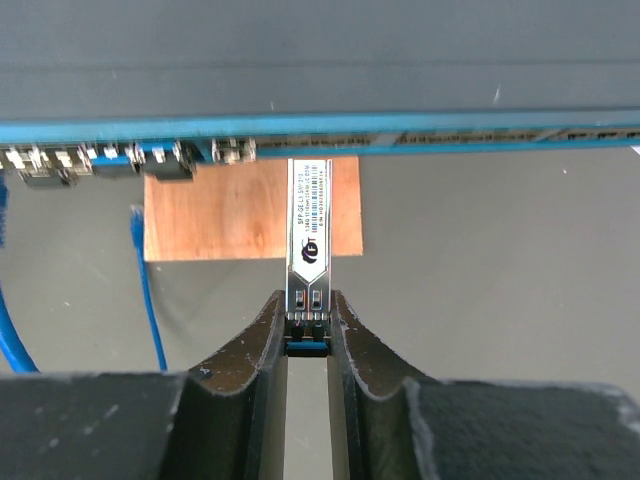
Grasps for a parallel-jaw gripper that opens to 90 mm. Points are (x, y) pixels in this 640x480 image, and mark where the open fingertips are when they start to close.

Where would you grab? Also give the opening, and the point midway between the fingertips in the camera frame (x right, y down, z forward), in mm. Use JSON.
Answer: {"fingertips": [[140, 322], [170, 314]], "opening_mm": 30, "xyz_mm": [-162, 74, 385]}

